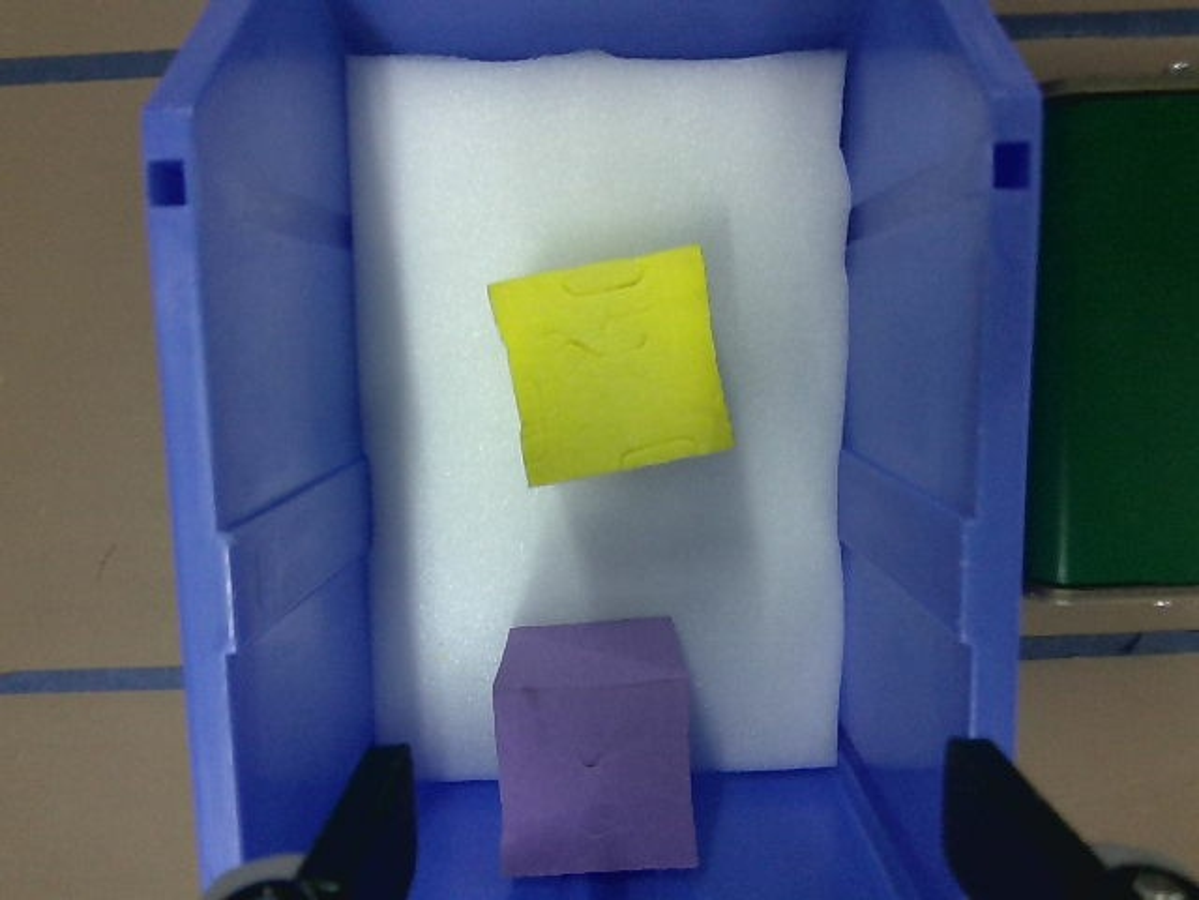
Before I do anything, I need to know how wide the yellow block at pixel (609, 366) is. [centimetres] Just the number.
5.7
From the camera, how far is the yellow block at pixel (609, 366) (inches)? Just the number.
9.6
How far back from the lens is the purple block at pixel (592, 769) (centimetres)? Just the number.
25.8
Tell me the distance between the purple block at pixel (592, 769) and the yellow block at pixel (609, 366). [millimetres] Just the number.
120
